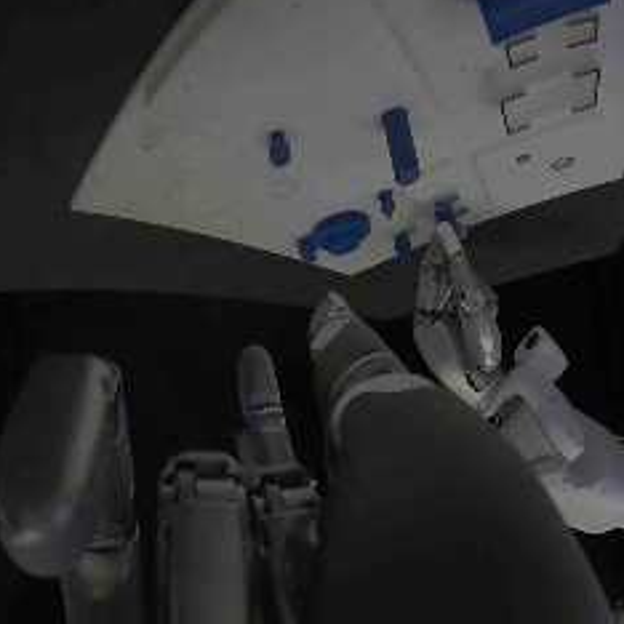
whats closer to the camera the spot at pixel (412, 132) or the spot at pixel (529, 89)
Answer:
the spot at pixel (529, 89)
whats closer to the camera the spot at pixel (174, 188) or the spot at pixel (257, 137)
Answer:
the spot at pixel (257, 137)
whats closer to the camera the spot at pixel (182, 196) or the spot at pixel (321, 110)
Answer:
the spot at pixel (321, 110)
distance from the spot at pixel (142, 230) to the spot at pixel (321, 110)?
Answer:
19.0 centimeters
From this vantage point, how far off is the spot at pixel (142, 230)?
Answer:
31.2 centimeters
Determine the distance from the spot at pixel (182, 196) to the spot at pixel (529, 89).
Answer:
25.1 centimeters
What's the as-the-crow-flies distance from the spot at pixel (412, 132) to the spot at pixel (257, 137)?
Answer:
10.3 centimeters
